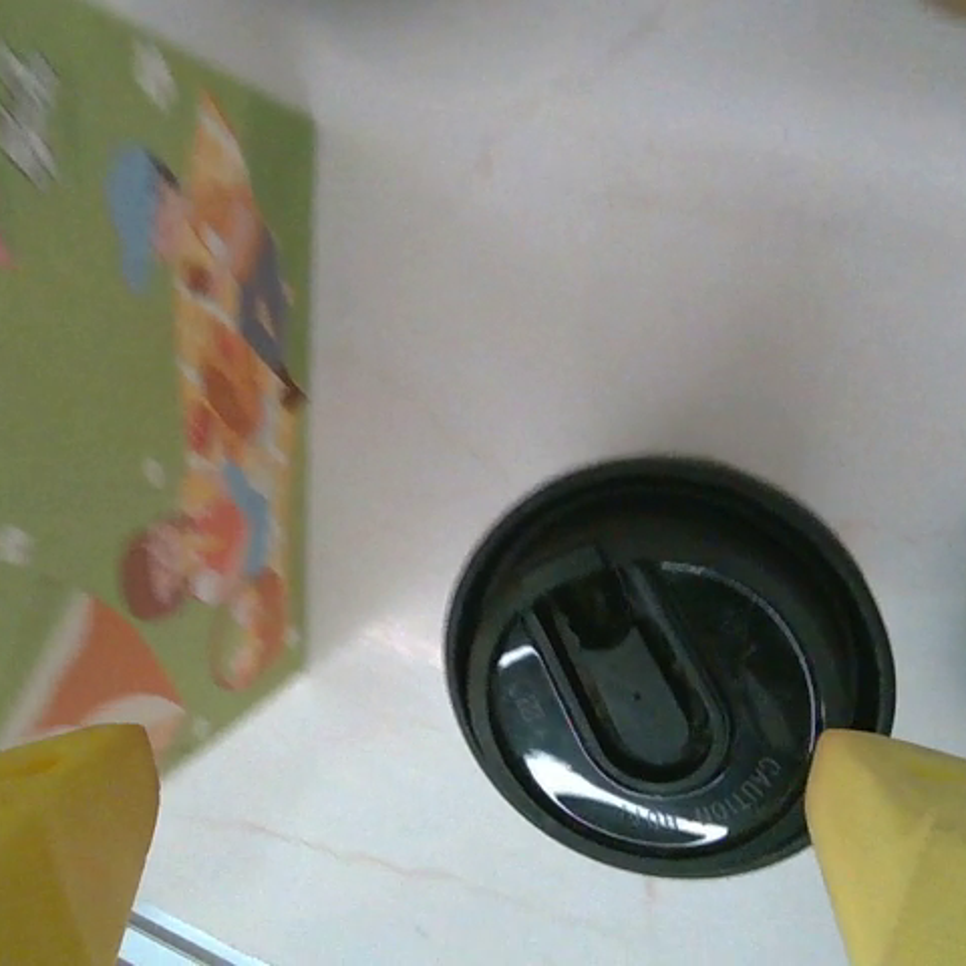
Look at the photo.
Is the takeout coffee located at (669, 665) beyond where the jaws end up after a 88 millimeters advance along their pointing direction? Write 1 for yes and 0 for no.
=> 0
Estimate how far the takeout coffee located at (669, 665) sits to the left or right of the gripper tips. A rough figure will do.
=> My estimate is 3 centimeters right.
